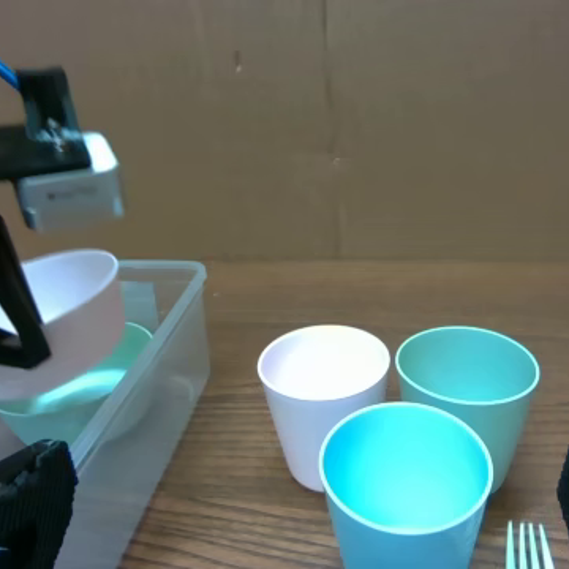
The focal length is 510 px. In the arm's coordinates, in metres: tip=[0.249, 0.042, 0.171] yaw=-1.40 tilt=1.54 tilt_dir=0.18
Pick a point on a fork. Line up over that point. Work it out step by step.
Fork: pixel (544, 544)
Going straight down, the gripper lands: below the image
Error right in the image: about 0.112 m
Error up in the image: about 0.116 m
Image right, in the arm's axes = (cos(yaw), sin(yaw)) = (cos(-1.40), sin(-1.40)) = (0.170, -0.985)
Image up, in the arm's axes = (-sin(yaw), cos(yaw)) = (0.985, 0.170)
Move = error right * image right + error up * image up = 0.112 * (0.170, -0.985) + 0.116 * (0.985, 0.170) = (0.133, -0.091) m
New position = tip + move = (0.249, 0.042) + (0.133, -0.091) = (0.382, -0.049) m
Distance to move = sqrt(0.133^2 + (-0.091)^2) = 0.161 m
Lined up before moving (within 0.02 m)? 0.161 >= 0.02, so no
